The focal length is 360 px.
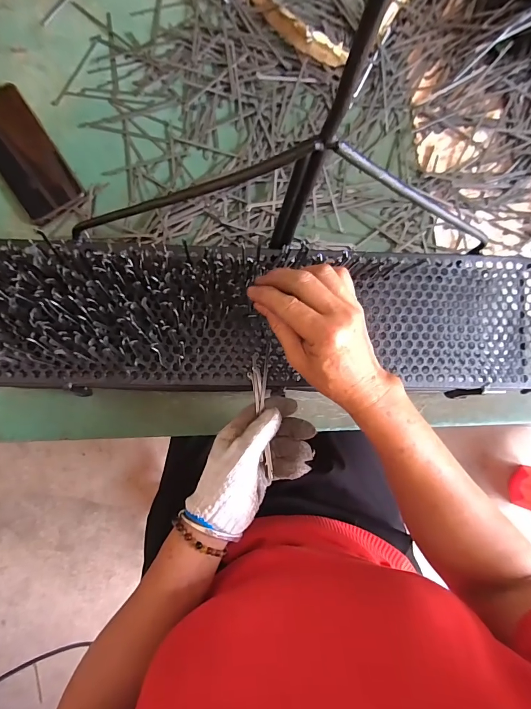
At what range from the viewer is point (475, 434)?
1162mm

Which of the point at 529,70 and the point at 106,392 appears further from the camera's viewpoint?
the point at 529,70

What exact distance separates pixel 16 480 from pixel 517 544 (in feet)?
3.775

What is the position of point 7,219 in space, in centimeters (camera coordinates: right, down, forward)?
(-32.0, -16.2, 44.0)

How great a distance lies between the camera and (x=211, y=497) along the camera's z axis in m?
0.293

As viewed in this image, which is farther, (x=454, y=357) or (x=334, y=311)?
(x=454, y=357)

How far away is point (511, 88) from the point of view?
0.538m

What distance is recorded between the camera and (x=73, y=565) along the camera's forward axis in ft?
3.074

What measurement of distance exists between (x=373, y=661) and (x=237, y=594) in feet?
0.363

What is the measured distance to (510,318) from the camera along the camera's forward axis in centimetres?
41.5

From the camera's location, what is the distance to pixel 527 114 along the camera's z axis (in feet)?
1.779

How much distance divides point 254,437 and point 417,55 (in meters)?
0.566

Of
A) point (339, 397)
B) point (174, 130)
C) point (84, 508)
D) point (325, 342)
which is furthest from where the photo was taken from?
point (84, 508)

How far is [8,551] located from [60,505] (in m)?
0.208

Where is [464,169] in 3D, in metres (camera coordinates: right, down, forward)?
(0.264, -0.242, 0.525)

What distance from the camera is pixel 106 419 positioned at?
41.4 centimetres

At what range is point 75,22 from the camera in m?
0.486

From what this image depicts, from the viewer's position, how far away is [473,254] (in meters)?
0.414

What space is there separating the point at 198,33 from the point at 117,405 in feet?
1.600

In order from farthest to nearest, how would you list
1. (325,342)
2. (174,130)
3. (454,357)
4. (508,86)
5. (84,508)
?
(84,508)
(508,86)
(174,130)
(454,357)
(325,342)

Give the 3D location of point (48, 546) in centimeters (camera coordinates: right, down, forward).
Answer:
(-62.5, 55.7, 93.2)

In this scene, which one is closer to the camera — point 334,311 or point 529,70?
point 334,311

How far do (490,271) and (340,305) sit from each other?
23.6cm
